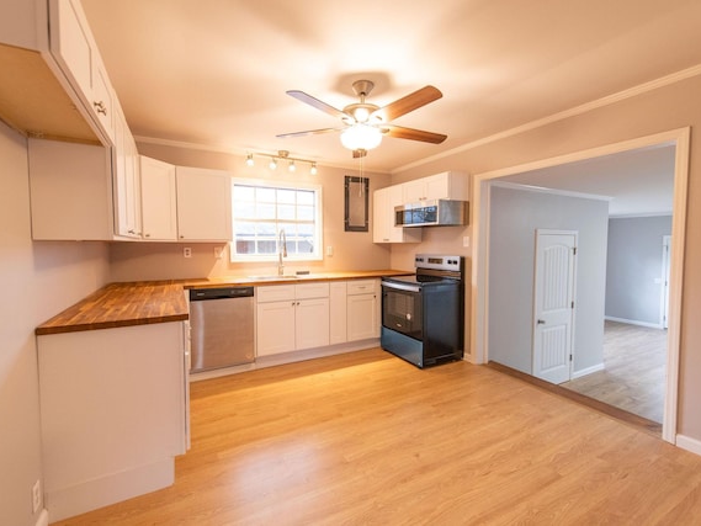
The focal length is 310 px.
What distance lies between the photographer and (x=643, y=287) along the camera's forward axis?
24.1 feet

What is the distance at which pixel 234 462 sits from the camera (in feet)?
6.32

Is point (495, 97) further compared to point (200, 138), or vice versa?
point (200, 138)

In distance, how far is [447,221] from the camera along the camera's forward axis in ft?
11.3

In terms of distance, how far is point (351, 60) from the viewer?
1.95 m

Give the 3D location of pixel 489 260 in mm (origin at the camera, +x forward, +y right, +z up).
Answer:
(3732, 1639, 31)

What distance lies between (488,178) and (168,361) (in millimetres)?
3291

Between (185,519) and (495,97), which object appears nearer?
(185,519)

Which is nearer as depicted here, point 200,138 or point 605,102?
point 605,102

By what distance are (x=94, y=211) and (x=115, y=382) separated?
3.02ft

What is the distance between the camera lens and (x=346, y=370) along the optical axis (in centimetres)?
338

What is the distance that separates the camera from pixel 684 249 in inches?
82.5

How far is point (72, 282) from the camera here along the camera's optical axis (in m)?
2.00

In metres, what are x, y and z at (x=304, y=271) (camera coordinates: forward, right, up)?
(4.13, -0.61, -0.11)

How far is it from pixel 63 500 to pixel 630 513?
284 centimetres

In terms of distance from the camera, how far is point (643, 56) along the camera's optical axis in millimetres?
1917

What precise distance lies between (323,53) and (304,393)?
2639 mm

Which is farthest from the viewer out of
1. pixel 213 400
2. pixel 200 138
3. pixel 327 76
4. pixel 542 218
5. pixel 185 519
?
pixel 542 218

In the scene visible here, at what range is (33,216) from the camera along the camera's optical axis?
149 cm

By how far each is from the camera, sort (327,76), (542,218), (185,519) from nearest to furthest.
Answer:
(185,519) → (327,76) → (542,218)

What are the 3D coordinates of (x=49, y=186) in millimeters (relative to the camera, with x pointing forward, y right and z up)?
(1532, -1511, 385)

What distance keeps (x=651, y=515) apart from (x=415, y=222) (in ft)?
9.43

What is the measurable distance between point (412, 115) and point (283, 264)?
7.60 feet
